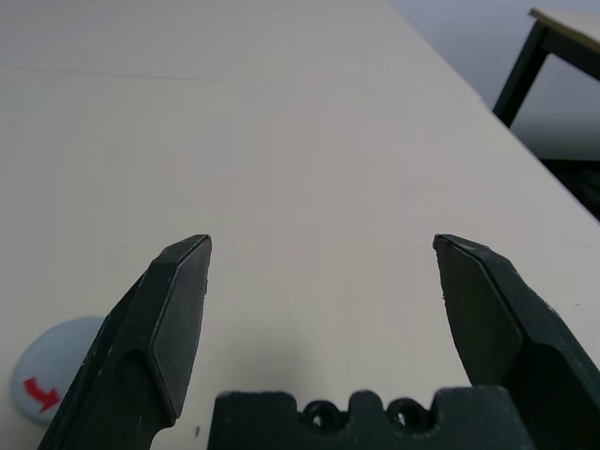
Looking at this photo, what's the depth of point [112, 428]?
It's roughly 0.066 metres from the lens.

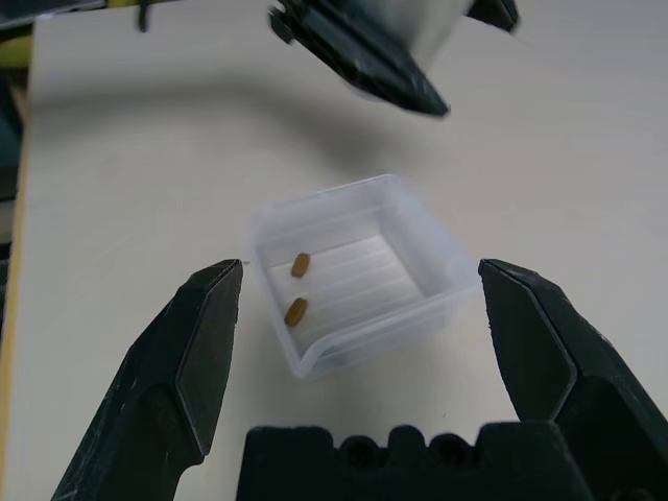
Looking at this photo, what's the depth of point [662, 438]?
It's roughly 0.065 metres from the lens.

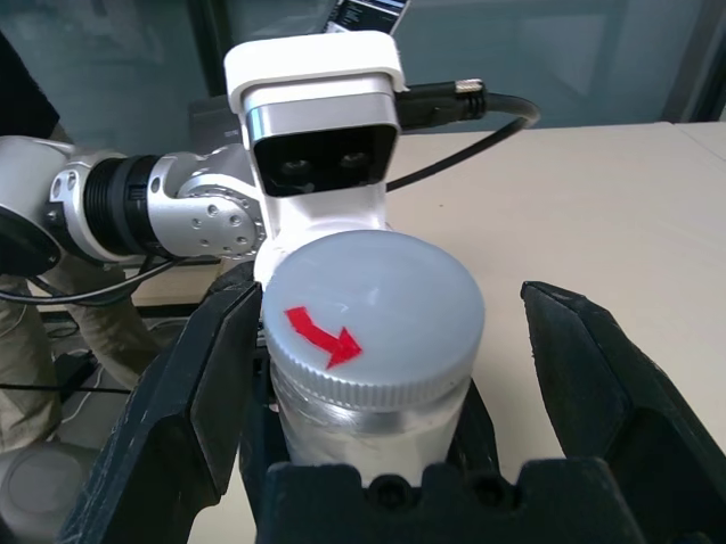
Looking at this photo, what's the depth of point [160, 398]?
It's roughly 0.075 metres from the lens.

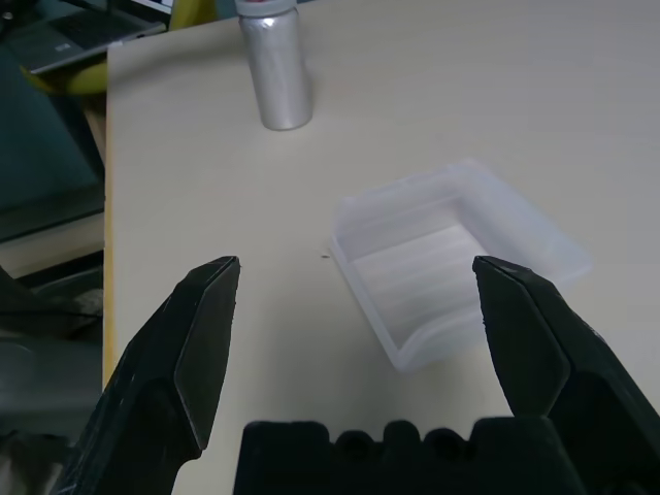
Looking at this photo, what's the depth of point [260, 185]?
It's roughly 0.333 metres from the lens.

